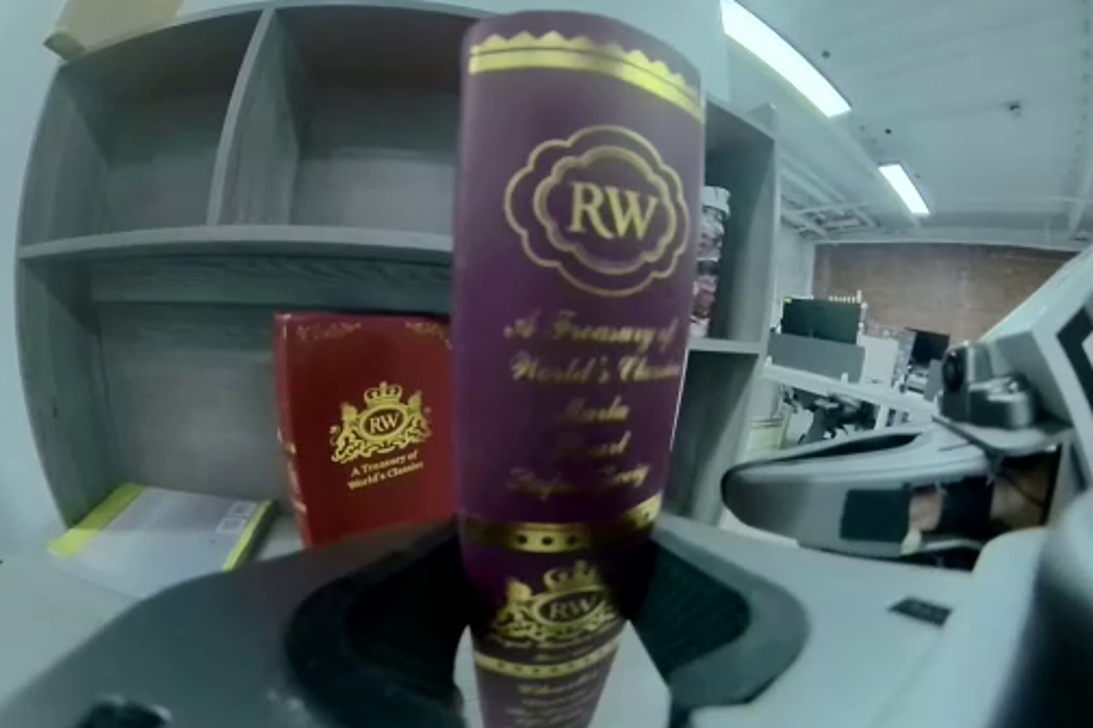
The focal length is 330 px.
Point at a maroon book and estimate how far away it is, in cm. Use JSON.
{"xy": [580, 185], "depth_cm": 4.8}
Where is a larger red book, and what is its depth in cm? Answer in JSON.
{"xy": [363, 382], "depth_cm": 26.1}
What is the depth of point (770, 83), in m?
1.71
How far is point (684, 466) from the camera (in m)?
0.47
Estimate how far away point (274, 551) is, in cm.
27.1
